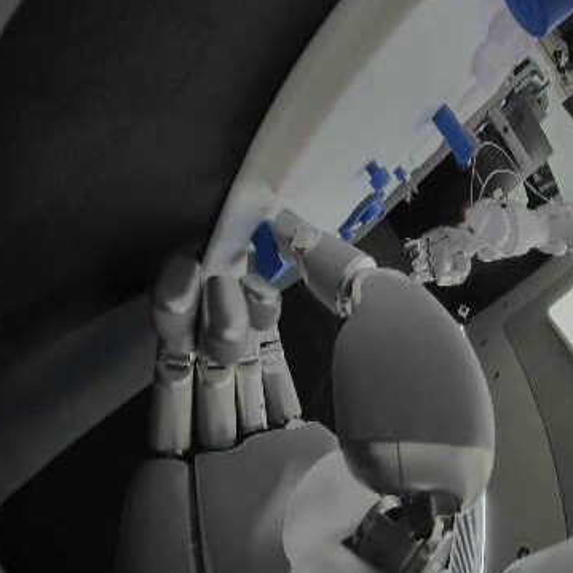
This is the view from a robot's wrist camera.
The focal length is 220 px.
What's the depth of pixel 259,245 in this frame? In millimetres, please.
It's 126 millimetres away.
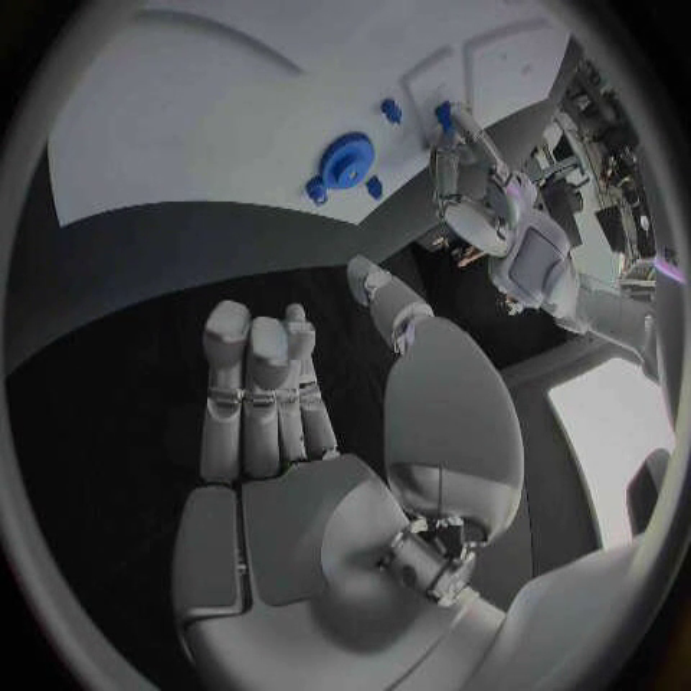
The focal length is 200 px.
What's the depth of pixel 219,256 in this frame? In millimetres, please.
It's 218 millimetres away.
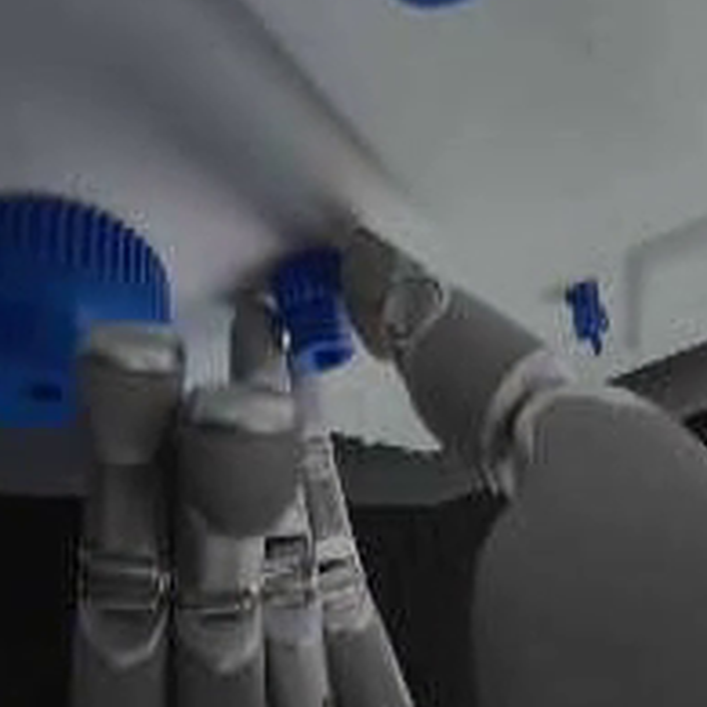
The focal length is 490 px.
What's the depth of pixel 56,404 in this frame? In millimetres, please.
It's 103 millimetres away.
